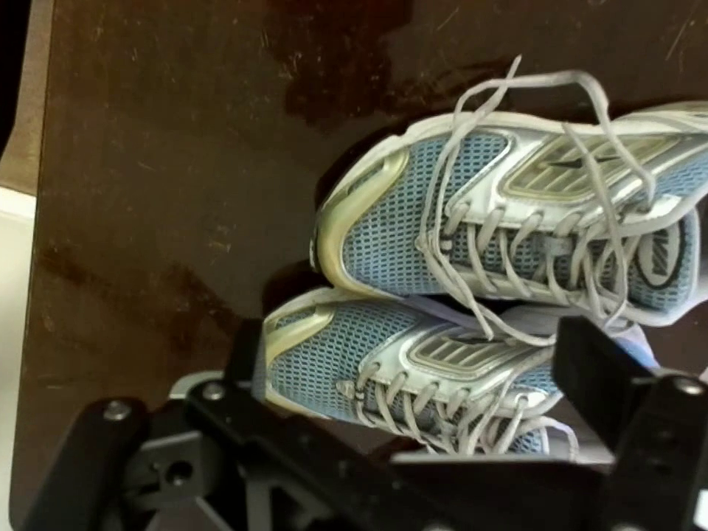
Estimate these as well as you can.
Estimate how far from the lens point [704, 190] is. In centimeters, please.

Around 24.2 centimeters.

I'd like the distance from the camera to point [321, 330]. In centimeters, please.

Around 32.6 centimeters.

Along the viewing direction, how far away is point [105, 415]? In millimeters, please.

Around 101 millimeters.

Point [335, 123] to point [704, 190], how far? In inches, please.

Around 7.4 inches.

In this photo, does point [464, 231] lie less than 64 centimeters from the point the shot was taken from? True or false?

True.

